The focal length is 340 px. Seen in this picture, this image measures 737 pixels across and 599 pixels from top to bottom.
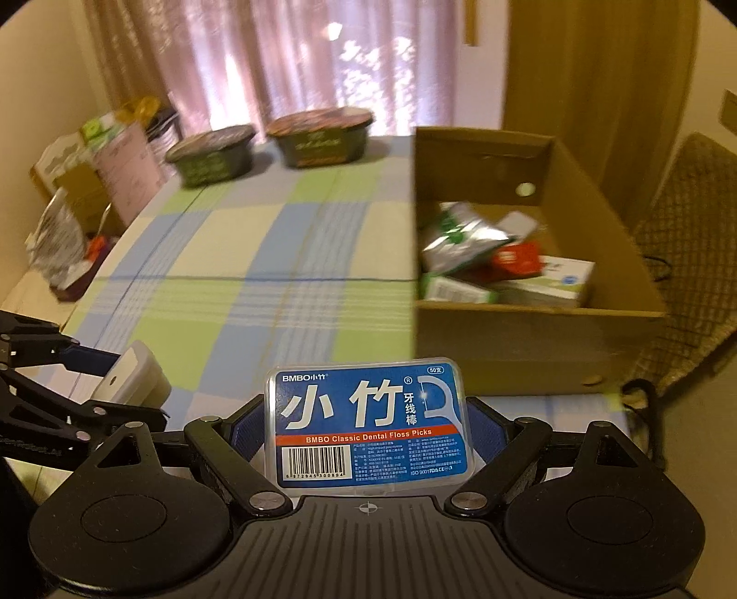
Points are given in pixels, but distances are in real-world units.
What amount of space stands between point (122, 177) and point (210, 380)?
44.68 inches

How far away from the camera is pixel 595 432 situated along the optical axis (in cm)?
7.6

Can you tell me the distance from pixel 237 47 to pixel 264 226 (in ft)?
3.944

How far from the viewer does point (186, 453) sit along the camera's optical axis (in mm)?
80

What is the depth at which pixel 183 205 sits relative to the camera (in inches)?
22.83

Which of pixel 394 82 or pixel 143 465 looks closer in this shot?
pixel 143 465

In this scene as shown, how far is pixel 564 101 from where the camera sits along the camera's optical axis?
533 millimetres

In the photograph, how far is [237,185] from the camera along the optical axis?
1.957 feet

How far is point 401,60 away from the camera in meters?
1.123

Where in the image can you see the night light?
[131, 376]

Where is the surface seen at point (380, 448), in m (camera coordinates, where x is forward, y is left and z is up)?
(0.101, -0.005, -0.038)

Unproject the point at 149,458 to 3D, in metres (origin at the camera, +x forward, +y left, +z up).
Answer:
(0.065, 0.050, -0.031)

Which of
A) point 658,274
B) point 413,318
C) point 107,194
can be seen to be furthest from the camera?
point 107,194

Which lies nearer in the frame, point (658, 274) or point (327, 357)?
point (327, 357)

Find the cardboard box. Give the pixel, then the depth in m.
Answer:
(544, 341), 0.231 m

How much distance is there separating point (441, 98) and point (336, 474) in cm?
155.8

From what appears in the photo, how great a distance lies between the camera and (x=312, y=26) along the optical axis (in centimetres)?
101.4

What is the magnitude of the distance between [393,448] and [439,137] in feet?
1.443

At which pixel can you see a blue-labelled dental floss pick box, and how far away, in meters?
(368, 423), 0.105 meters

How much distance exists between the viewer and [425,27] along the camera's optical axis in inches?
38.63
